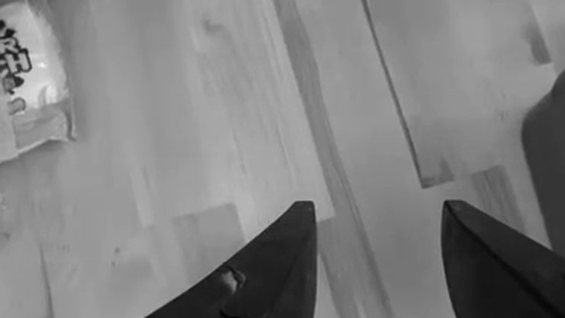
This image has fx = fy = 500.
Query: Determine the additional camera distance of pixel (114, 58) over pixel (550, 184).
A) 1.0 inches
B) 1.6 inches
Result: B)
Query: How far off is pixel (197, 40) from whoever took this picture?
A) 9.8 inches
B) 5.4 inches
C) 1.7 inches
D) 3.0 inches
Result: A)
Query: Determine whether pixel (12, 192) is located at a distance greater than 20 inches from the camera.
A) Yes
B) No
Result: B)
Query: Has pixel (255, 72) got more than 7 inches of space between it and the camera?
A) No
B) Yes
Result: B)
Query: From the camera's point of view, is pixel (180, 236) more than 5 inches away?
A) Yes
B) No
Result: A)
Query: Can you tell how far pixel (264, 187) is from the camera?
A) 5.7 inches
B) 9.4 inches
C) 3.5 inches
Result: B)
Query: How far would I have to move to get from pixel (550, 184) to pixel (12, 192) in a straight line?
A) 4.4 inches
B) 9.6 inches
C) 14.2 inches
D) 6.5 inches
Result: B)
